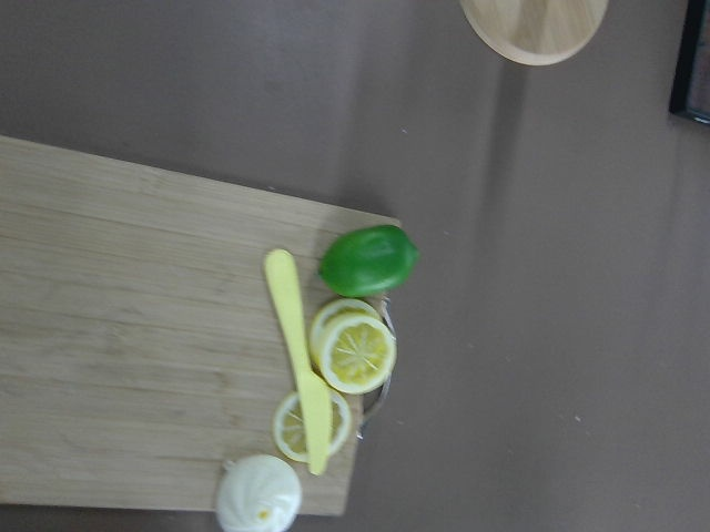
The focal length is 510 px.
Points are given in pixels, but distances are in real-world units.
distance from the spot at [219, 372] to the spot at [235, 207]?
Roughly 4.7 inches.
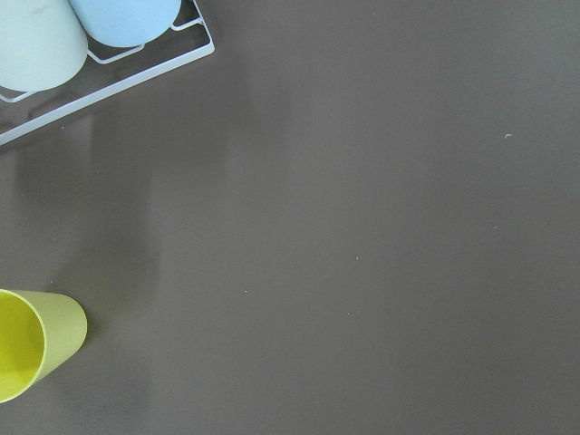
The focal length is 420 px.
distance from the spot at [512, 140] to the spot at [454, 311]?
Roughly 6.4 inches.
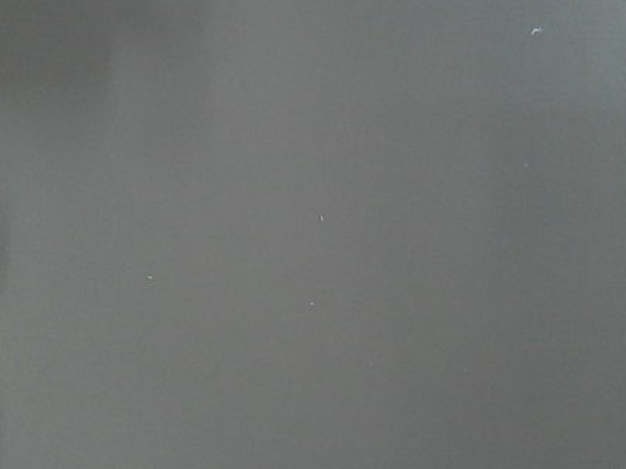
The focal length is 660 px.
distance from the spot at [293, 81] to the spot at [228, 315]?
Roughly 5.5 inches.
